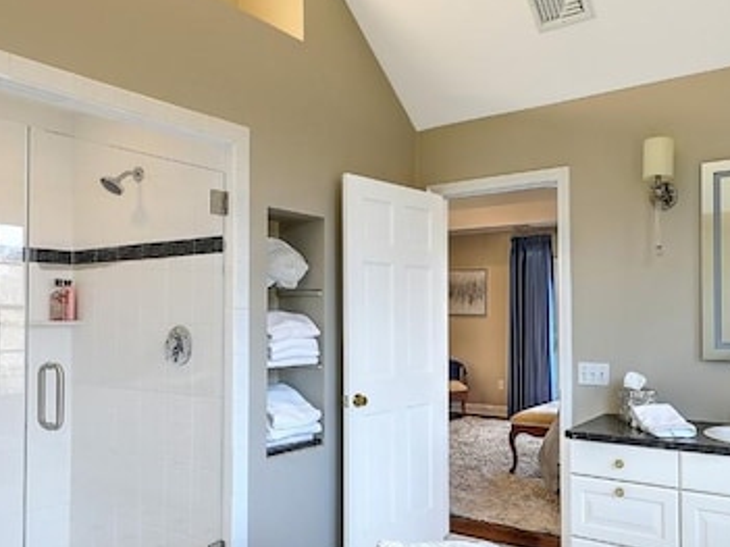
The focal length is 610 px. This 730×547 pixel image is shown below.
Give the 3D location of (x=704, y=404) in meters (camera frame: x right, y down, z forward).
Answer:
(1.57, 0.61, 2.60)

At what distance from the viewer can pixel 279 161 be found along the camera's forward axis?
290 cm

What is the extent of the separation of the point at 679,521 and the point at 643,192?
1512mm

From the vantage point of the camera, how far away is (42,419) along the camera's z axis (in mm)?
3339

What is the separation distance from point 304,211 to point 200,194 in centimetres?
47

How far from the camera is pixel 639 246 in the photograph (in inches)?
112

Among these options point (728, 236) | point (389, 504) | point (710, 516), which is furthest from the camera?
point (389, 504)

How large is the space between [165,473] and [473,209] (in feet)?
15.3

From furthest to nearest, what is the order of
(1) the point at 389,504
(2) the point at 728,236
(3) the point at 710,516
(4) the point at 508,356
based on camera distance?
(4) the point at 508,356 → (1) the point at 389,504 → (2) the point at 728,236 → (3) the point at 710,516

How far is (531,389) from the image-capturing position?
7.14 metres

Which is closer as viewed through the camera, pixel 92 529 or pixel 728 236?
pixel 728 236

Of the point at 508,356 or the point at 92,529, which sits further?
the point at 508,356

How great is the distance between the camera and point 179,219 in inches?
116

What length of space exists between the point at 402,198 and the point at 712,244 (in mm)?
1550

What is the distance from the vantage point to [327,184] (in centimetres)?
311

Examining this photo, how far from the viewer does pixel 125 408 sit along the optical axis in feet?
10.6

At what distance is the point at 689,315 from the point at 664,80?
3.73ft

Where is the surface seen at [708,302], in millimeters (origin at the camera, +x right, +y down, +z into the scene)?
(1582, 133, 2607)

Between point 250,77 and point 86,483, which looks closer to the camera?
point 250,77

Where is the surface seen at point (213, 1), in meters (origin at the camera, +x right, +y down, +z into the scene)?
(-0.61, -1.12, 2.66)

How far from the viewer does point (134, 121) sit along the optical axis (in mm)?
2452

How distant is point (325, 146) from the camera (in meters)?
3.12

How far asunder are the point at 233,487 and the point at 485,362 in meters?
5.62
